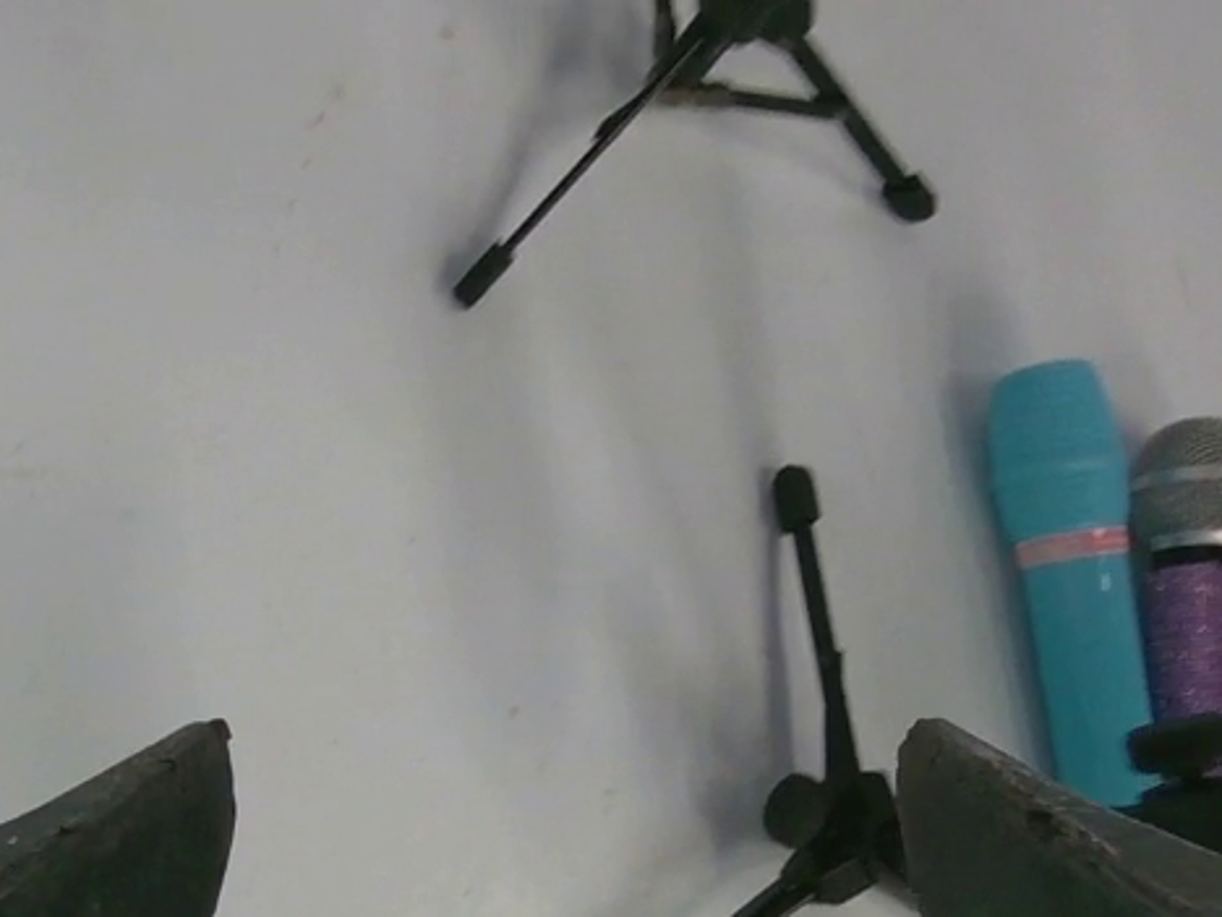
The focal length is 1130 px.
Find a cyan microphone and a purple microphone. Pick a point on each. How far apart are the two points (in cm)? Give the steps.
Cyan microphone: pixel (1056, 442), depth ≈ 38.9 cm
Purple microphone: pixel (1202, 482), depth ≈ 41.2 cm
Offset in the image plane ≈ 6.5 cm
Depth offset = 41.2 - 38.9 = 2.3 cm
Straight-line distance = sqrt(offset in the image plane^2 + depth offset^2) = sqrt(6.5^2 + 2.3^2) = 6.9 cm
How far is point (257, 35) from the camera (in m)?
0.331
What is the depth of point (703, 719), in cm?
35.2
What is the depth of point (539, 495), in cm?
34.2
